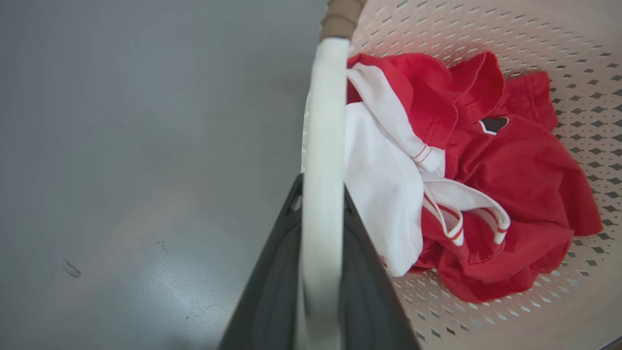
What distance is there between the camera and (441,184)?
0.570 feet

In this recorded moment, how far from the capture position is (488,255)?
167 mm

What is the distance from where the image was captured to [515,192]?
198 millimetres

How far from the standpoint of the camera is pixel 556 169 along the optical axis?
0.645ft

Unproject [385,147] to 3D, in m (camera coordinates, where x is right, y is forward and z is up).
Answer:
(0.052, 0.163, 0.014)

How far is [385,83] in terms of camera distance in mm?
159

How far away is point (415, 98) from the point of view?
7.47 inches

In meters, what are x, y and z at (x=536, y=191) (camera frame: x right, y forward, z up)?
(0.193, 0.194, -0.021)

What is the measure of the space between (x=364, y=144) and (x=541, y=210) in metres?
0.170

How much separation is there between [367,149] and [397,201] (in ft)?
0.128

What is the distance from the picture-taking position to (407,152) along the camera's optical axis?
16.8 cm

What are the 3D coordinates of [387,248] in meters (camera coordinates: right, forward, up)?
(0.050, 0.151, -0.052)

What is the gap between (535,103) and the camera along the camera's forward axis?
214 millimetres

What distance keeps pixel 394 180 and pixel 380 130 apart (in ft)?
0.119

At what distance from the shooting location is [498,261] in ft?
0.565
